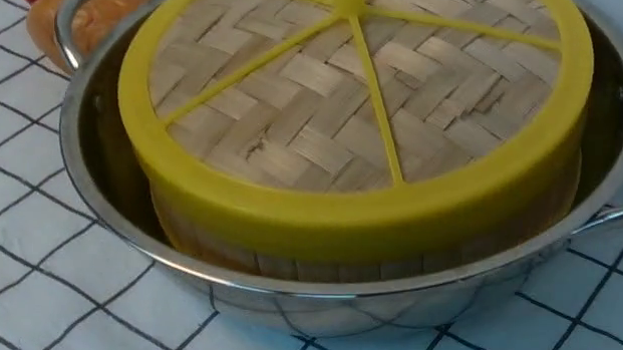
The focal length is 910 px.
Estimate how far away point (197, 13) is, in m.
0.44
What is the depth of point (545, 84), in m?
0.39
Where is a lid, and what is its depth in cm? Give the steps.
Pixel: (357, 73)
Edges: (119, 95), (586, 95)
Size in the image = 586 - 119 = 467 px
Physical size ≈ 20.5 cm
Depth = focal length × physical size / size in the image = 910 × 20.5 / 467 = 39.9 cm
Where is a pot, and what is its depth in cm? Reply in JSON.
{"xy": [419, 302], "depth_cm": 36.6}
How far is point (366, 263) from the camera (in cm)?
36.5
